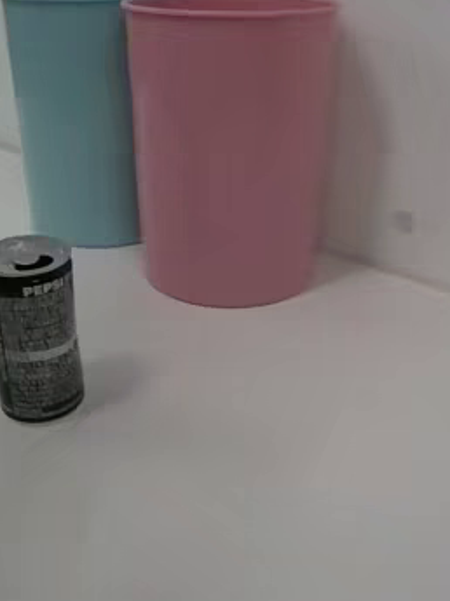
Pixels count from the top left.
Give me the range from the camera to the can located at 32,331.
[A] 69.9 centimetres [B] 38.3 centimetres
B
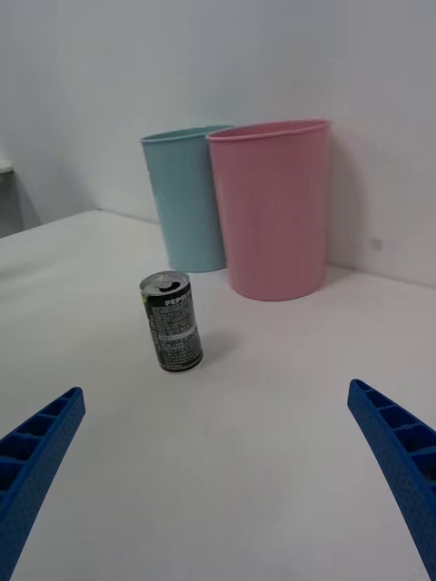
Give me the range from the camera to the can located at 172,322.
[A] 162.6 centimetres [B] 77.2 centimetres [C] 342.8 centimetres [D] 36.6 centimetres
D
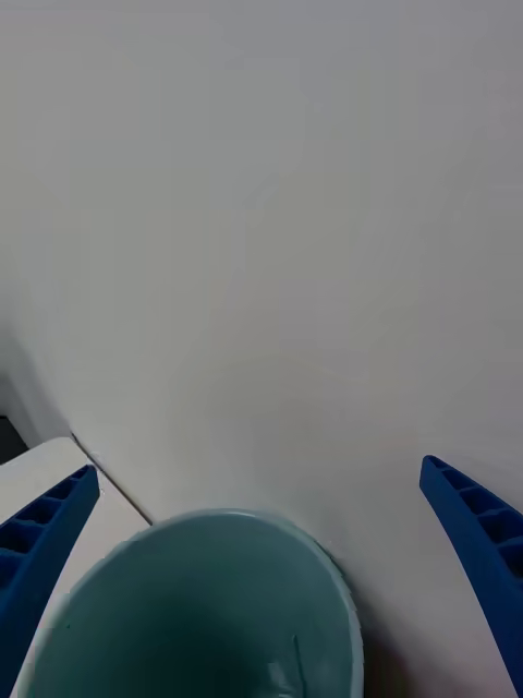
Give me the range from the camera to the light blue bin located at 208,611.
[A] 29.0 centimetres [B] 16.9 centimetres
A
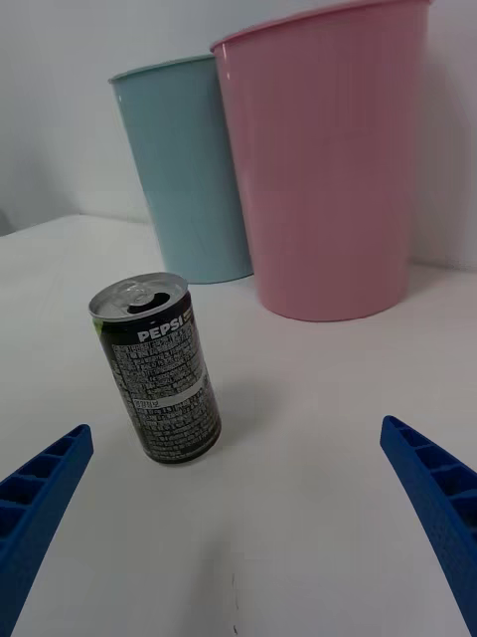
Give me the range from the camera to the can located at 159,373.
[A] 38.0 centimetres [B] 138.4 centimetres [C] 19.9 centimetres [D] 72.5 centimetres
C
